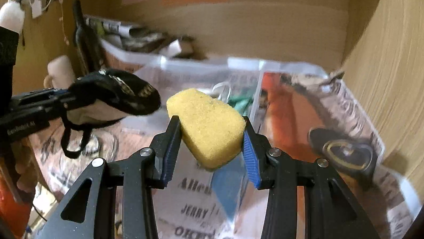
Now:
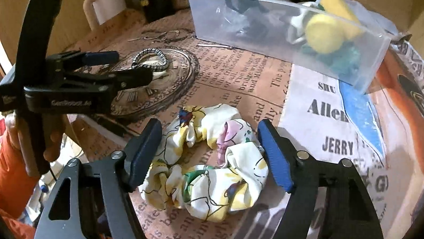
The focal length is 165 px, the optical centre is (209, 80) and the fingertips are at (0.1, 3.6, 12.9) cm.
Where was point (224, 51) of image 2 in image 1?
[136, 136]
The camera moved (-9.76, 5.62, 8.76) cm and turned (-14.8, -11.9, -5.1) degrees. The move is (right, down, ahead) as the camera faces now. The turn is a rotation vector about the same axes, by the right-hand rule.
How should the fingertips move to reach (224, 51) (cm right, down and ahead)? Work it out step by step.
In image 1: (136, 136)
Lens distortion: too large to triangulate
Depth ≈ 21.6 cm
Right of the camera = (x - centre x) × depth / focal length = (224 - 209) × 21.6 / 165 = 2.0 cm
Down from the camera = (y - centre y) × depth / focal length = (51 - 80) × 21.6 / 165 = -3.8 cm
Offset = (right, down, depth) - fingertips = (2.0, -3.8, 21.6) - (0.1, 3.6, 12.9) = (1.9, -7.4, 8.7) cm
Would the fingertips close on that exact spot? no
